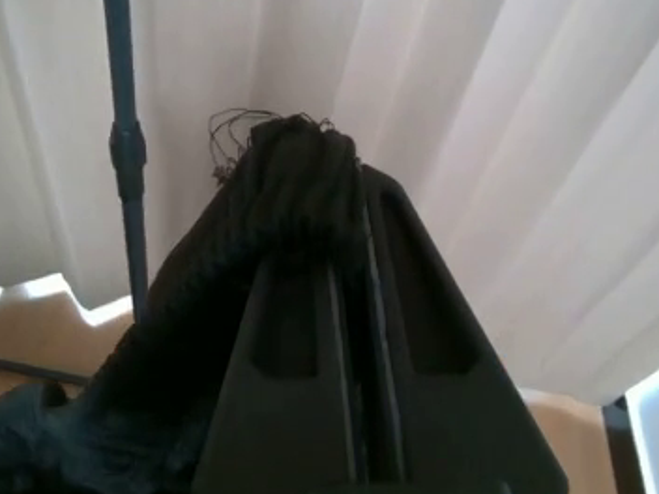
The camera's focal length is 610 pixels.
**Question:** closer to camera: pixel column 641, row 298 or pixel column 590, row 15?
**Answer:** pixel column 590, row 15

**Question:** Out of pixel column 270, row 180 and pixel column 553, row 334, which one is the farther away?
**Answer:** pixel column 553, row 334

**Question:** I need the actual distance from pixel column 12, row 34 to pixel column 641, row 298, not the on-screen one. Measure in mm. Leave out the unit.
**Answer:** 1060

